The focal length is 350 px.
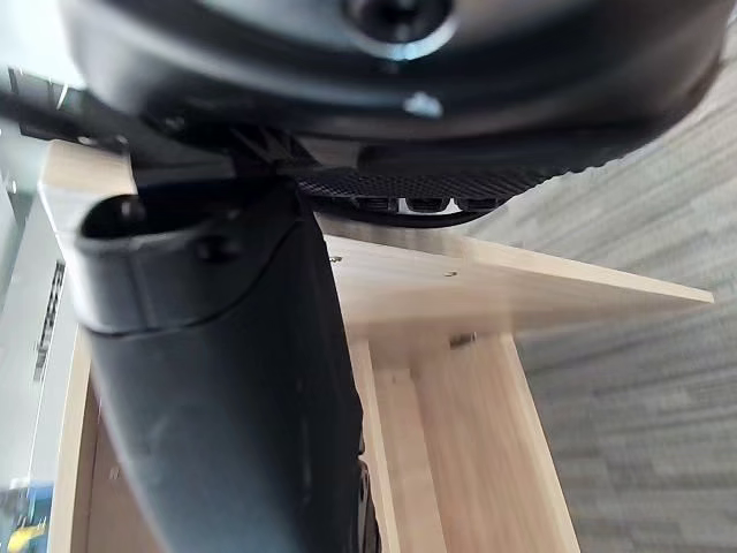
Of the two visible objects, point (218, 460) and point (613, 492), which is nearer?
point (218, 460)

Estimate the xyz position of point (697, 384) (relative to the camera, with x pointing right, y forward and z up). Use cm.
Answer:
(54.6, 59.0, -17.5)

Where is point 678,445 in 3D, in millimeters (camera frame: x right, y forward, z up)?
(525, 600, -284)

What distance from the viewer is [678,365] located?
2.015 ft

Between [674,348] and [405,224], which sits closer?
[405,224]

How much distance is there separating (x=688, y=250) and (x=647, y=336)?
0.171m

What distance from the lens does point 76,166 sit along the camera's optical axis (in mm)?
82

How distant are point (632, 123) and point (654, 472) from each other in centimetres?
82.2

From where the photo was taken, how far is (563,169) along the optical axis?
67 millimetres

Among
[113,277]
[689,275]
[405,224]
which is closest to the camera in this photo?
[113,277]

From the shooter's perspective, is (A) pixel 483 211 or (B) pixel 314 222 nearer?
(B) pixel 314 222

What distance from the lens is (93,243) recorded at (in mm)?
40

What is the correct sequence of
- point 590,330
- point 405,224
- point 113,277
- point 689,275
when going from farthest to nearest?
point 590,330 > point 689,275 > point 405,224 > point 113,277

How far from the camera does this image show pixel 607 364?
0.702m

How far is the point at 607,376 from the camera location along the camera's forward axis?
700mm

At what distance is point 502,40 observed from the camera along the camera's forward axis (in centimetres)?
3.7

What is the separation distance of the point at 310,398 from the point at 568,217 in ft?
2.915

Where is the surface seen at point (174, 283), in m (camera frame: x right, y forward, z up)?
(-0.026, 0.044, 0.000)

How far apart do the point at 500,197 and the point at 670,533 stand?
831 millimetres

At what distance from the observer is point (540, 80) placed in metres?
0.040

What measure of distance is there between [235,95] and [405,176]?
3.1cm

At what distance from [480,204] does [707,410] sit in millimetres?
738

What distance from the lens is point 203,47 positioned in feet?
0.115
